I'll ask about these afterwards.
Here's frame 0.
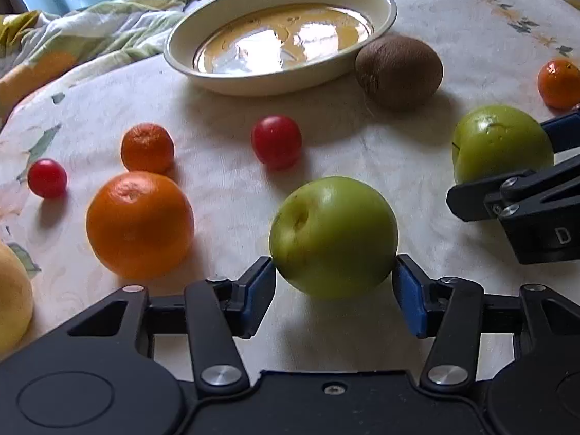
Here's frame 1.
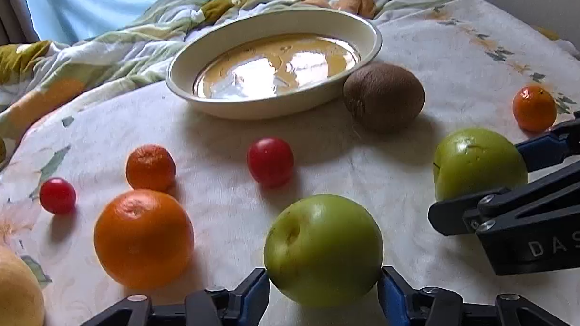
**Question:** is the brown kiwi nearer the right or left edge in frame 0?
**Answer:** right

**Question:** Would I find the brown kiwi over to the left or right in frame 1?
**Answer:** right

